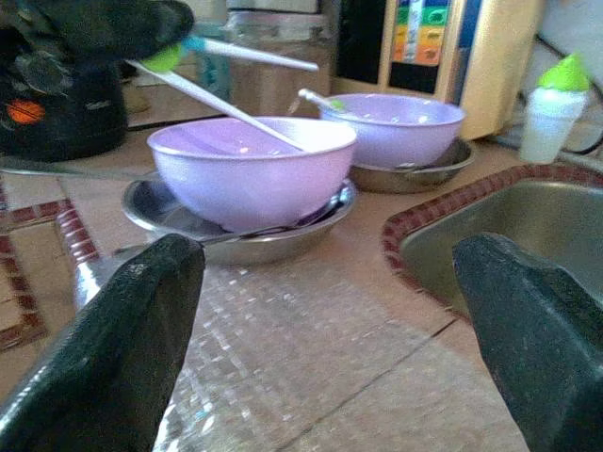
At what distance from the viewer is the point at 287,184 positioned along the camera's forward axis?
0.689 feet

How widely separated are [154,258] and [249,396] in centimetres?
10.3

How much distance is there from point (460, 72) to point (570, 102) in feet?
0.371

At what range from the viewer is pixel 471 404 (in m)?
0.155

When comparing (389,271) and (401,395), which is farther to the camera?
(389,271)

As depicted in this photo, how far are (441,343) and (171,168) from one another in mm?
177

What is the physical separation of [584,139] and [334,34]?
342 millimetres

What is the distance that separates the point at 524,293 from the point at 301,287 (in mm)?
158

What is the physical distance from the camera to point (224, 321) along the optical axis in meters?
0.195

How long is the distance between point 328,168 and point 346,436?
0.137m

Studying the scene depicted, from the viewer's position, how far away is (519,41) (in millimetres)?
421

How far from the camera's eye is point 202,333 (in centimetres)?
18.7

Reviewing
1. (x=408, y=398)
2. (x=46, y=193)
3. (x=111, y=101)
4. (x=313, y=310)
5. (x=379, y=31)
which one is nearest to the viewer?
(x=408, y=398)

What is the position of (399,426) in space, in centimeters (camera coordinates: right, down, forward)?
(3.8, 8.0, 14.6)

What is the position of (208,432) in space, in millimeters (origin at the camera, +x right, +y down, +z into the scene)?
(-35, 80, 143)

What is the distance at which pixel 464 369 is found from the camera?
0.561 feet

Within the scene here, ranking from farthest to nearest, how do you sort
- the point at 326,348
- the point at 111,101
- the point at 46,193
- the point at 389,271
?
the point at 111,101 > the point at 46,193 > the point at 389,271 > the point at 326,348

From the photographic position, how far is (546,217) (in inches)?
16.47

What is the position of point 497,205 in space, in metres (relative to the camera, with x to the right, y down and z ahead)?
(0.207, -0.016, 0.397)

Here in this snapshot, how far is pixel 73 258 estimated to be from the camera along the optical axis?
0.254 metres

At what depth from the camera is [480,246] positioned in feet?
0.289

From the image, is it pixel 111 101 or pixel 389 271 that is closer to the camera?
pixel 389 271

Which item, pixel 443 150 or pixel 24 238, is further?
pixel 443 150
